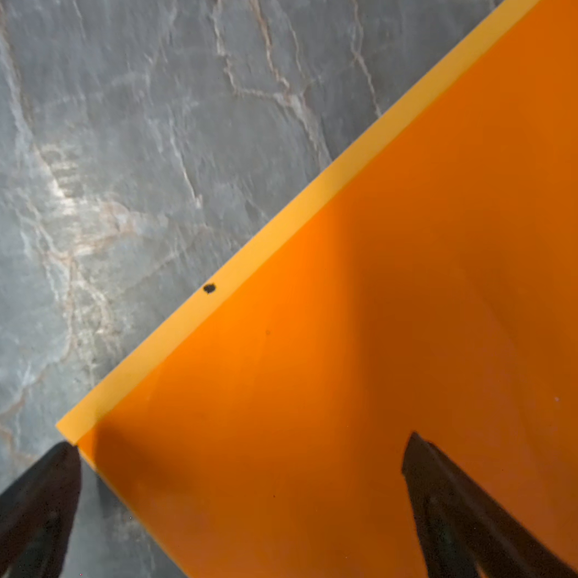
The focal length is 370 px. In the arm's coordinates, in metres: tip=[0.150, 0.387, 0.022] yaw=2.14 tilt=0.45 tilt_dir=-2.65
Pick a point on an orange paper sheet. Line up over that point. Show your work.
Orange paper sheet: at (509, 276)
Where the gripper would land: (234, 437)
Offset right in the image ≈ 0.082 m
Offset up in the image ≈ 0.044 m
Image right, in the arm's axes = (cos(yaw), sin(yaw)) = (cos(2.14), sin(2.14)) = (-0.539, 0.842)
Image up, in the arm's axes = (-sin(yaw), cos(yaw)) = (-0.842, -0.539)
Move = offset right × image right + offset up × image up = 0.082 × (-0.539, 0.842) + 0.044 × (-0.842, -0.539) = (-0.081, 0.045) m
Target = tip + move = (0.150, 0.387) + (-0.081, 0.045) = (0.069, 0.432) m
Length of the move = √((-0.081)² + 0.045²) = 0.093 m
Lined up before moving (within 0.02 m)? 0.093 ≥ 0.02, so no
